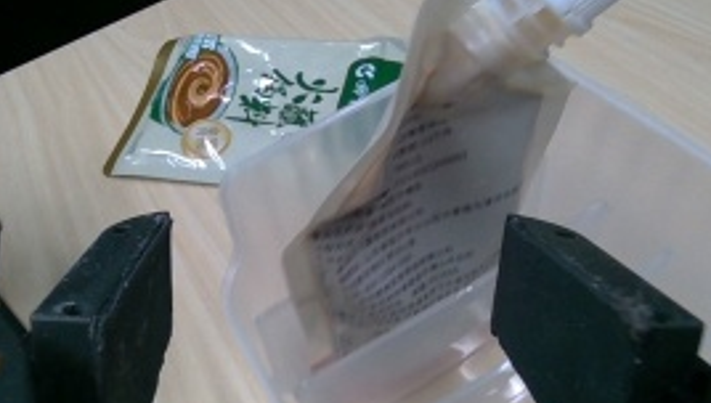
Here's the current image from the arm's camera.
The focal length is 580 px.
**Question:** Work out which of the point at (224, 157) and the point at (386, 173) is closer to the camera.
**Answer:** The point at (386, 173) is nearer.

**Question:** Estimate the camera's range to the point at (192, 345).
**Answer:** 10.0 in or so.

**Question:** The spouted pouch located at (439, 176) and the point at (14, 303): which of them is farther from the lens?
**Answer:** The point at (14, 303), it's more distant.

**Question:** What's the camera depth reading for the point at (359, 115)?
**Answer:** The depth is 8.2 in.

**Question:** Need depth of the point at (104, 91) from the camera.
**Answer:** It's roughly 14.7 in from the lens.

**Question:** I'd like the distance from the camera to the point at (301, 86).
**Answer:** Around 13.6 in.

